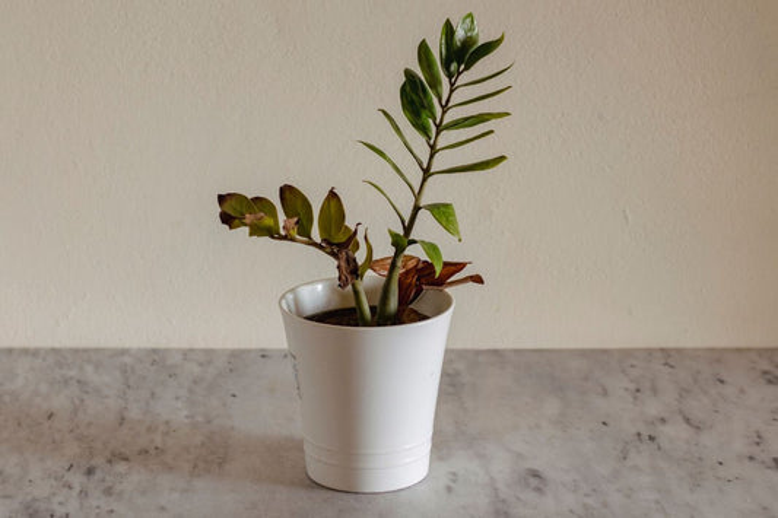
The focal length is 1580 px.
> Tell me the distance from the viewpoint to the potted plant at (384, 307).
117.0 cm
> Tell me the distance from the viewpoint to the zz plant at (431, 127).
122.8 cm
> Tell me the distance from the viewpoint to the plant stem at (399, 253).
113.7 cm
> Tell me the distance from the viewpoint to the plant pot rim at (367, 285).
122.8 cm
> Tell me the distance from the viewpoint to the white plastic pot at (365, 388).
115.2 cm
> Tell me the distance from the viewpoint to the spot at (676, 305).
147.4 cm
